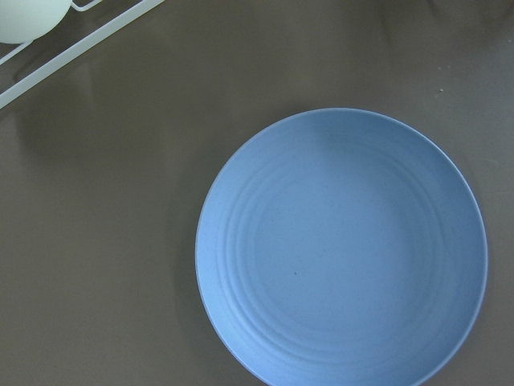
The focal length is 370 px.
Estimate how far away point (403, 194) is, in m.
0.315
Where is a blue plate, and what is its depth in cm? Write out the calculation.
Position in the image: (341, 245)
Edges: (196, 247), (486, 247)
Size in the image = 486 - 196 = 290 px
True size ≈ 23.3 cm
Distance = focal length * true size / size in the image = 370 * 23.3 / 290 = 29.7 cm
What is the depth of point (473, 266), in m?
0.302
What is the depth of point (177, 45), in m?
0.331
